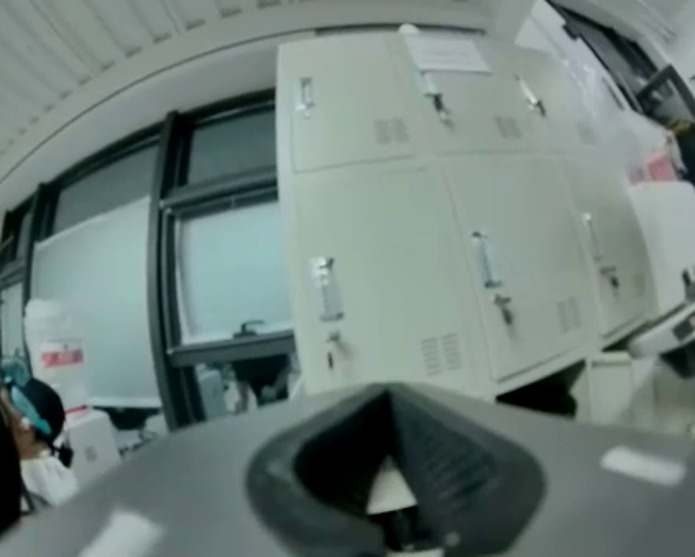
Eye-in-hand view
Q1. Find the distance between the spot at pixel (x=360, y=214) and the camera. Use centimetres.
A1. Around 43.4cm.

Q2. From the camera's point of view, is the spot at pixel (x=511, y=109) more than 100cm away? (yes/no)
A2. No.

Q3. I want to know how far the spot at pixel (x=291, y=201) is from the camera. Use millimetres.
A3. Around 446mm.

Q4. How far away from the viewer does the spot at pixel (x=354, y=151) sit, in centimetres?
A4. Around 45.3cm.

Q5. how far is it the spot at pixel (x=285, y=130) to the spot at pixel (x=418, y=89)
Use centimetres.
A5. Around 32.0cm.

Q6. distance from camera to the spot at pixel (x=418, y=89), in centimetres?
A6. Around 46.8cm.

